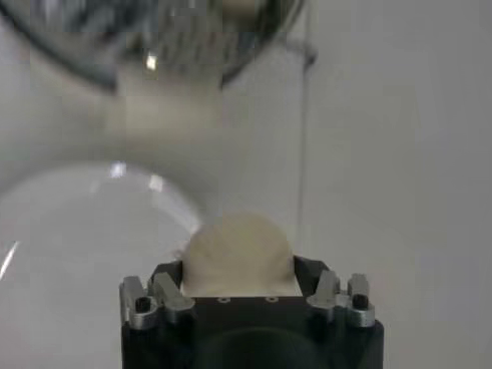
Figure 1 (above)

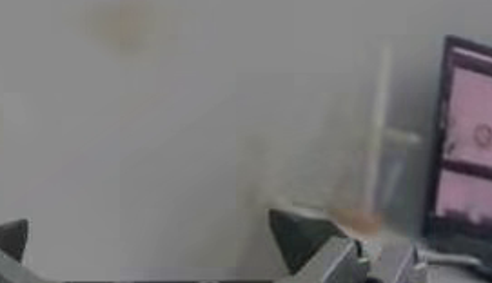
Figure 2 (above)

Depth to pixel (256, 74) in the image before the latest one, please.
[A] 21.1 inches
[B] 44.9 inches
[A] 21.1 inches

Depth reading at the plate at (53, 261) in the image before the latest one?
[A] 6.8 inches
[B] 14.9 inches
[B] 14.9 inches

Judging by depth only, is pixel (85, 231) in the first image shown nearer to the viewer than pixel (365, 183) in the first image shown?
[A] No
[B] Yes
[B] Yes

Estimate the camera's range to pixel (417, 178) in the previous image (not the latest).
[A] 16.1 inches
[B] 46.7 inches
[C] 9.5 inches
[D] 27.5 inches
[D] 27.5 inches

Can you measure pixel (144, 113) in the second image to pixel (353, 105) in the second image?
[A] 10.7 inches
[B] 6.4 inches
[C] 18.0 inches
[A] 10.7 inches

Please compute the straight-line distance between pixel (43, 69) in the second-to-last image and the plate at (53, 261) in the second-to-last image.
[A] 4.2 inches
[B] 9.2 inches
[B] 9.2 inches

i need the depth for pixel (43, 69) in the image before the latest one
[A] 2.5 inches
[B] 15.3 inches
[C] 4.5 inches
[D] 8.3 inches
[B] 15.3 inches

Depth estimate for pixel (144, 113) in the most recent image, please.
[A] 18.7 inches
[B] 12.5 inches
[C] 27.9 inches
[C] 27.9 inches

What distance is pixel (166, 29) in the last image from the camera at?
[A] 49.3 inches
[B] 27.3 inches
[B] 27.3 inches

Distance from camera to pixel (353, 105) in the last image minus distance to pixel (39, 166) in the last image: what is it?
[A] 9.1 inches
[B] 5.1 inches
[B] 5.1 inches

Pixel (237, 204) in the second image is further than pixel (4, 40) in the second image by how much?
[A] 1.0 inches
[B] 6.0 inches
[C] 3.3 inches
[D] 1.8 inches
[B] 6.0 inches

